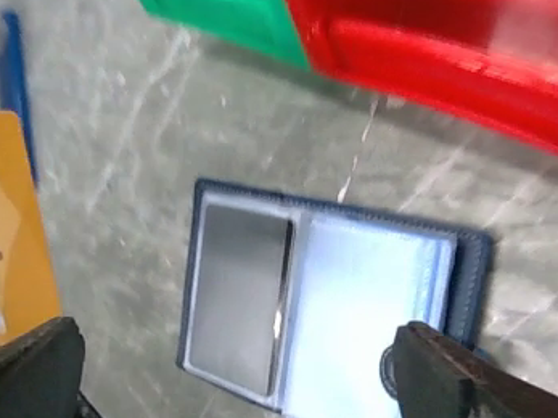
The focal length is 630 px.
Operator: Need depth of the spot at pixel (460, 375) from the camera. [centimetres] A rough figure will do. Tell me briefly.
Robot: I'd estimate 11 centimetres.
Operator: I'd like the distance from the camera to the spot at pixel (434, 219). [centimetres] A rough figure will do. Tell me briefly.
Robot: Somewhere near 25 centimetres.
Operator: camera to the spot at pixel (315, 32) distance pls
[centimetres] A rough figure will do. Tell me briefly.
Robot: The depth is 23 centimetres.
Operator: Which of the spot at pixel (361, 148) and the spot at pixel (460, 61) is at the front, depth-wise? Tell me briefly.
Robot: The spot at pixel (460, 61) is closest.
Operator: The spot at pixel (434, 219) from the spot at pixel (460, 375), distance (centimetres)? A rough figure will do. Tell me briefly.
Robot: My estimate is 15 centimetres.
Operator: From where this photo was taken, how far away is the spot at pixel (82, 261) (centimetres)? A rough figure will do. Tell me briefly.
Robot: 43 centimetres from the camera.
